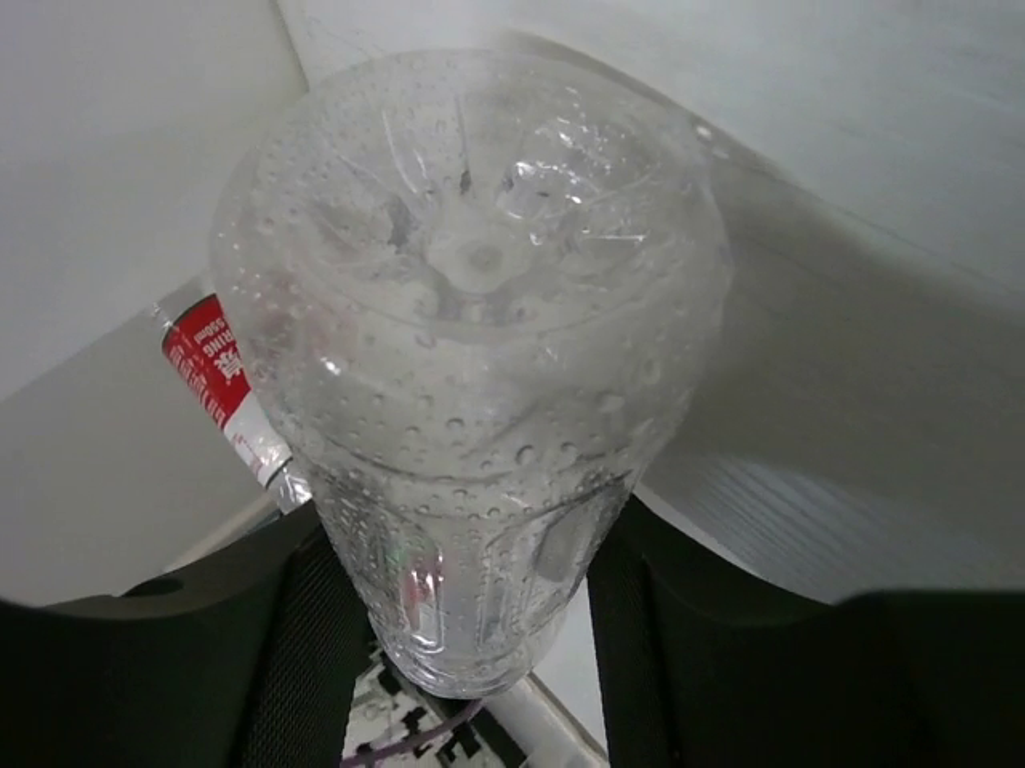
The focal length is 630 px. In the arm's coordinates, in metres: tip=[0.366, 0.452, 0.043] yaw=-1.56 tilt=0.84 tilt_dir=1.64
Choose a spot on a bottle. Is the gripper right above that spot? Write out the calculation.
Bottle: at (197, 340)
Going straight down, the gripper lands at: (559, 408)
Error right in the picture ≈ -0.190 m
Error up in the picture ≈ -0.098 m, ignoring height (the point only appears above the landing spot because of the viewpoint)
Picture right, in the arm's axes = (cos(yaw), sin(yaw)) = (cos(-1.56), sin(-1.56)) = (0.011, -1.000)
Picture up, in the arm's axes = (-sin(yaw), cos(yaw)) = (1.000, 0.011)
Move = error right * picture right + error up * picture up = -0.190 * (0.011, -1.000) + (-0.098) * (1.000, 0.011) = (-0.100, 0.189) m
Goal = tip + move = (0.366, 0.452) + (-0.100, 0.189) = (0.266, 0.641) m
Distance to move = sqrt((-0.100)^2 + 0.189^2) = 0.214 m
Lined up (within 0.02 m)? 0.214 >= 0.02, so no
